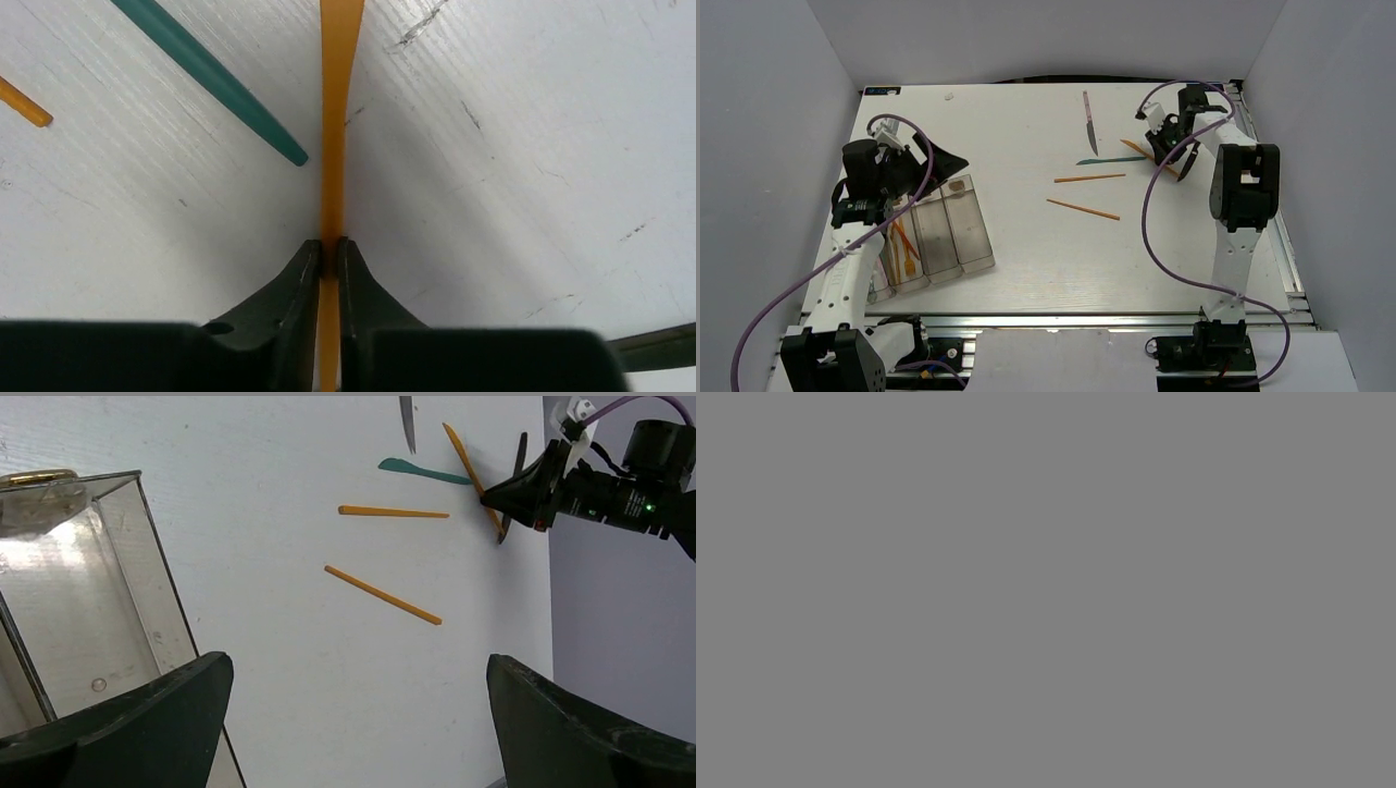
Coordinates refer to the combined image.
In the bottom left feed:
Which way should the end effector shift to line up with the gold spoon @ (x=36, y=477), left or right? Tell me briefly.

Going by the photo, left.

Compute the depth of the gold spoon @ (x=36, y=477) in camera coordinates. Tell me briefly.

Its depth is about 220 millimetres.

